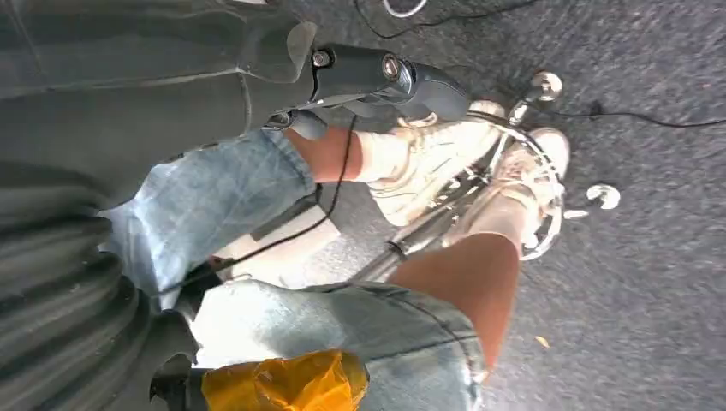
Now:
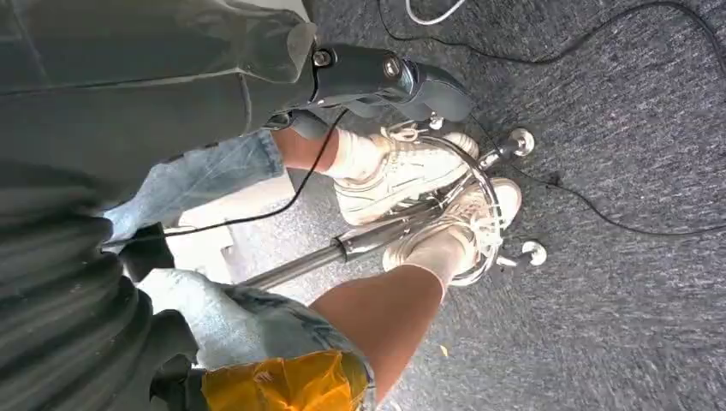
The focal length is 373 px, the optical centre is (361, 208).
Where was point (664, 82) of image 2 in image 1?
out of view
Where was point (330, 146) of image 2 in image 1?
[354, 150]
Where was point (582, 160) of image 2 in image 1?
[620, 76]
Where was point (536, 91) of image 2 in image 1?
[543, 28]
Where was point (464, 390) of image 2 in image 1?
[581, 379]
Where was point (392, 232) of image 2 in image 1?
[443, 222]
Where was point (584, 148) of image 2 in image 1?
[617, 63]
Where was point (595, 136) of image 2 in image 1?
[625, 45]
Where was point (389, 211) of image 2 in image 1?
[433, 203]
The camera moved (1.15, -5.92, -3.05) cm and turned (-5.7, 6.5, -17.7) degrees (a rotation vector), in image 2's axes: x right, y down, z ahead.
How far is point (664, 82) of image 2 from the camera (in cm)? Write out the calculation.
In image 1: out of view, so can't triangulate
Depth by eye ~ 50.2 cm
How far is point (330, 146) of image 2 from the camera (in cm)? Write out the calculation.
In image 1: (354, 150)
Lens distortion: small
Corrected for the turn = (354, 150) rotated by (5.7, -6.5, 17.7) degrees = (336, 105)
Parallax in y = 105 - 146 = -41 px
Pixels from centre = 105 - 208 = -103 px
Depth = (focal length * move down - pixels from centre * move ahead) / parallax = (373 * (-5.92) - (-103) * (-3.05)) / (-41) = (-2208.16 - 314.15) / (-41) = -2522.31 / (-41) = 61.5 cm
